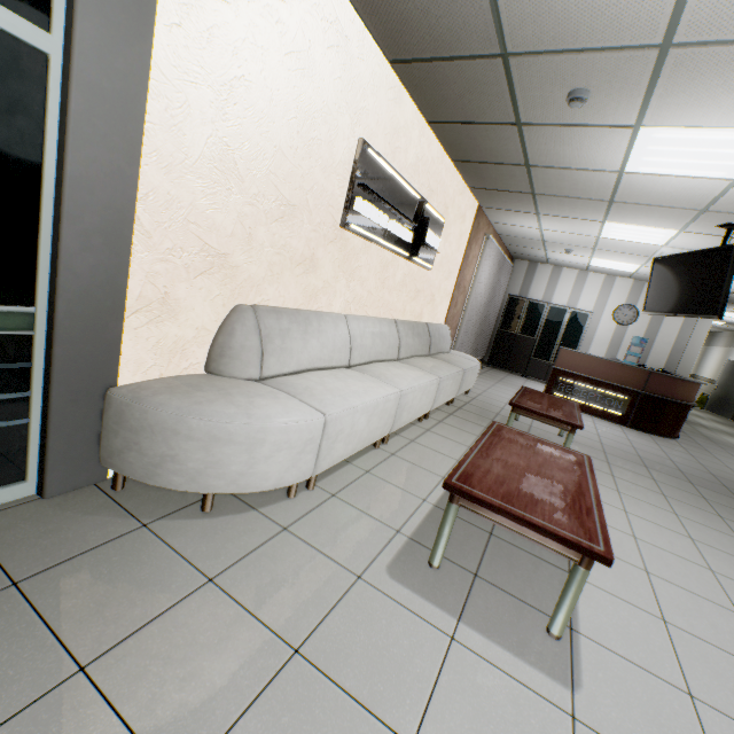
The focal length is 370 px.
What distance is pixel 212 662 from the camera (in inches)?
52.0

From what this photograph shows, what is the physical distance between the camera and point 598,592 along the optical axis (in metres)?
2.21

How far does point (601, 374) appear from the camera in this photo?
289 inches

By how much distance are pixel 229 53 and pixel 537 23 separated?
76.8 inches

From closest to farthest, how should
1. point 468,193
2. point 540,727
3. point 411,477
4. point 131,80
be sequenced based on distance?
1. point 540,727
2. point 131,80
3. point 411,477
4. point 468,193

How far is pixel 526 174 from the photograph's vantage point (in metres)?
4.78

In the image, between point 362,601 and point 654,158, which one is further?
point 654,158

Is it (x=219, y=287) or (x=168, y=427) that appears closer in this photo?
(x=168, y=427)

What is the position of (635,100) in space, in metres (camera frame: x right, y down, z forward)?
(2.09, -2.07, 2.85)

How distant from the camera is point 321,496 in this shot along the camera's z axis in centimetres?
248

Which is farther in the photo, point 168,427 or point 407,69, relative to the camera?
point 407,69

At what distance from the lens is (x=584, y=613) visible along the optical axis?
2.01m

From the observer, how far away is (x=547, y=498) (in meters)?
2.04

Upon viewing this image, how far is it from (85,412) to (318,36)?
2.76 metres

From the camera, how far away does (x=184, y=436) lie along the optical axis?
1.85 meters

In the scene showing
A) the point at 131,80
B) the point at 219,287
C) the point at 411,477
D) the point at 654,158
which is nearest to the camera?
the point at 131,80

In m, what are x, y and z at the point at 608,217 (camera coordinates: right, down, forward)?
(3.66, -2.27, 5.56)

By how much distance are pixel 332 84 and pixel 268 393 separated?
7.59ft

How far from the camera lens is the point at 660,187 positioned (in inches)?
165

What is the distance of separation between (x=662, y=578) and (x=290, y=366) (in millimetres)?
2998

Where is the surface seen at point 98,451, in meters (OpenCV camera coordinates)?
(-1.48, 0.46, 2.02)

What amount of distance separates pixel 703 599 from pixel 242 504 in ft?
9.95

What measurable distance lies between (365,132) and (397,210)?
832mm
